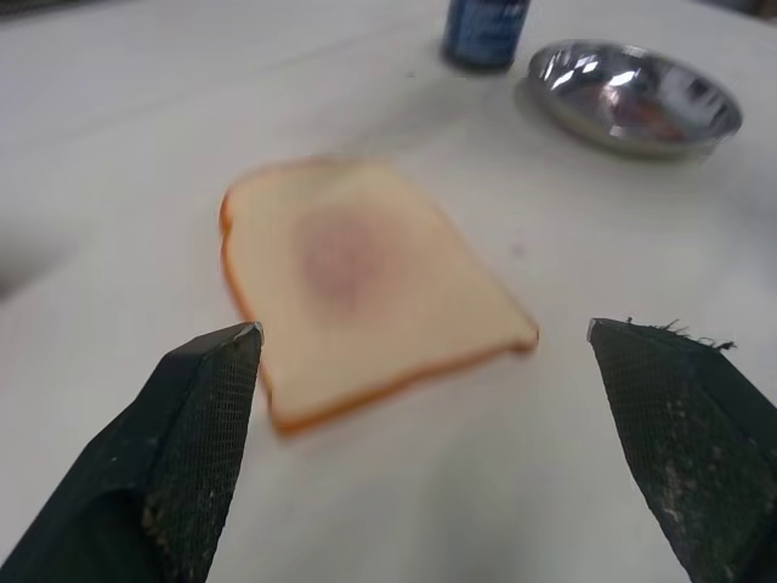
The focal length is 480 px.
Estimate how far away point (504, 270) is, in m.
0.227
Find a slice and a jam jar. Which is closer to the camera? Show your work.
Slice: pixel (363, 286), depth: about 20.2 cm
Jam jar: pixel (485, 28), depth: about 33.1 cm
Depths: 20.2 < 33.1
Answer: slice
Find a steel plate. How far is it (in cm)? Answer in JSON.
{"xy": [634, 95], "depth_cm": 35.1}
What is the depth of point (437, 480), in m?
0.157
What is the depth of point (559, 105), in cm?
29.6
